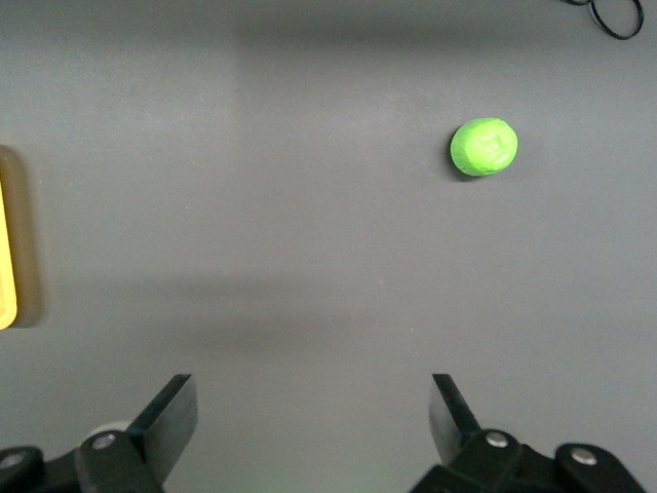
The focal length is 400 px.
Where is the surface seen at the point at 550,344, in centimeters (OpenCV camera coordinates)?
(32.7, 14.4, 58.8)

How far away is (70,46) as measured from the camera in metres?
0.514

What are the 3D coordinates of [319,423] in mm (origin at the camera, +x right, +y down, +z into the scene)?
(-18, 274, 619)

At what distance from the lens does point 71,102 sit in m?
0.527

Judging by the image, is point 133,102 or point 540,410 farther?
point 540,410

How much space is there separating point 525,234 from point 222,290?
43.9 centimetres

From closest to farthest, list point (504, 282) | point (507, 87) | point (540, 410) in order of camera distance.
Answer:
point (507, 87) < point (504, 282) < point (540, 410)

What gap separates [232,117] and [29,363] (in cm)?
48.8

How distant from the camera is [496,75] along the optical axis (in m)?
0.515

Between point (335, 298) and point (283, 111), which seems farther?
point (335, 298)

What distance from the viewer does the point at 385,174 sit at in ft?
1.777

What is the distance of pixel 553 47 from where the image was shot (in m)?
0.508

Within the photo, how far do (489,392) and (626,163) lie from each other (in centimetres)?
37.9

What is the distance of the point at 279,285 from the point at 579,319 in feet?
1.453

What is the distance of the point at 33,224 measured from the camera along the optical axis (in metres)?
0.561

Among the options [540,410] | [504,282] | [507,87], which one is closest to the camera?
[507,87]

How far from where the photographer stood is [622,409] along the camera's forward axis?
608 mm

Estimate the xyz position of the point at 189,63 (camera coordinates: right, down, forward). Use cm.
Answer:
(-18.6, -24.2, 51.6)

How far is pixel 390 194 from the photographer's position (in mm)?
547

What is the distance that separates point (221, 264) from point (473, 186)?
37.0cm

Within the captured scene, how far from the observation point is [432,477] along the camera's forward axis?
0.279 feet

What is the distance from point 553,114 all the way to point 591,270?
22.8 centimetres

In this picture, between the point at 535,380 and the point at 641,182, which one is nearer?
the point at 641,182
